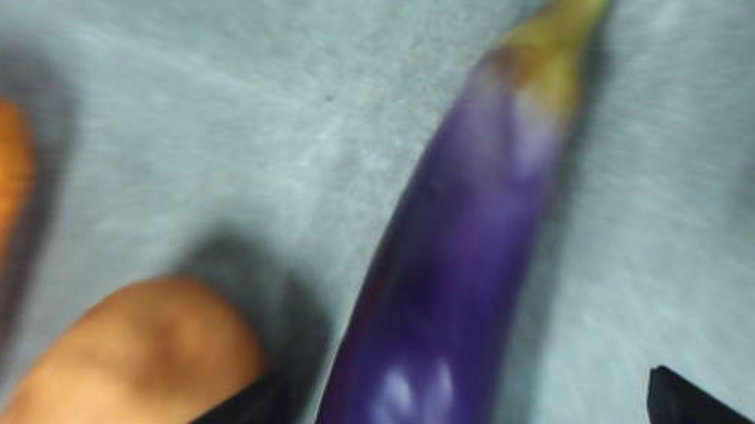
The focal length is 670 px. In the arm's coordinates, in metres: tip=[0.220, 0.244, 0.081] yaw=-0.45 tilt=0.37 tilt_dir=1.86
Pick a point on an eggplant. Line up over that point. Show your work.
Eggplant: pixel (449, 323)
Spot straight below the gripper: (501, 352)
Gap right in the image ≈ -0.010 m
Gap up in the image ≈ 0.007 m
Image right, in the arm's axes = (cos(yaw), sin(yaw)) = (cos(-0.45), sin(-0.45)) = (0.900, -0.435)
Image up, in the arm's axes = (-sin(yaw), cos(yaw)) = (0.435, 0.900)
Move = gap right * image right + gap up * image up = -0.010 * (0.900, -0.435) + 0.007 * (0.435, 0.900) = (-0.006, 0.011) m
New position = tip + move = (0.220, 0.244) + (-0.006, 0.011) = (0.214, 0.255) m
Distance to move = sqrt((-0.006)^2 + 0.011^2) = 0.013 m
Lined up already (within 0.02 m)? 0.013 < 0.02, so yes
